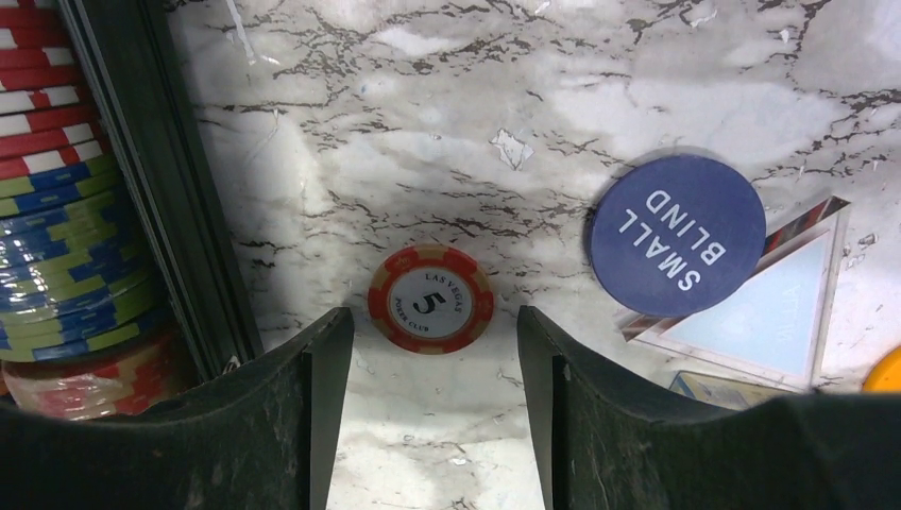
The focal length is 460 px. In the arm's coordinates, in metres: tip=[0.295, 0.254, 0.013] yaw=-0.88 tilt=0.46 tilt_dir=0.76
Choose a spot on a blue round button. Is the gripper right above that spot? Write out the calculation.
Blue round button: pixel (677, 239)
Spot straight below the gripper: (436, 316)
Error right in the image ≈ 0.069 m
Error up in the image ≈ 0.029 m
Image right, in the arm's axes = (cos(yaw), sin(yaw)) = (cos(-0.88), sin(-0.88)) = (0.637, -0.771)
Image up, in the arm's axes = (-sin(yaw), cos(yaw)) = (0.771, 0.637)
Move = error right × image right + error up × image up = 0.069 × (0.637, -0.771) + 0.029 × (0.771, 0.637) = (0.066, -0.035) m
New position = tip + move = (0.295, 0.254) + (0.066, -0.035) = (0.361, 0.219) m
Length of the move = √(0.066² + (-0.035)²) = 0.075 m
Lined up (within 0.02 m)? 0.075 ≥ 0.02, so no
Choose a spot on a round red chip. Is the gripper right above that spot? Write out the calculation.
Round red chip: pixel (429, 289)
Spot straight below the gripper: (436, 316)
Error right in the image ≈ -0.002 m
Error up in the image ≈ 0.010 m
Image right, in the arm's axes = (cos(yaw), sin(yaw)) = (cos(-0.88), sin(-0.88)) = (0.637, -0.771)
Image up, in the arm's axes = (-sin(yaw), cos(yaw)) = (0.771, 0.637)
Move = error right × image right + error up × image up = -0.002 × (0.637, -0.771) + 0.010 × (0.771, 0.637) = (0.006, 0.008) m
New position = tip + move = (0.295, 0.254) + (0.006, 0.008) = (0.301, 0.262) m
Length of the move = √(0.006² + 0.008²) = 0.010 m
Lined up (within 0.02 m)? 0.010 < 0.02, so yes
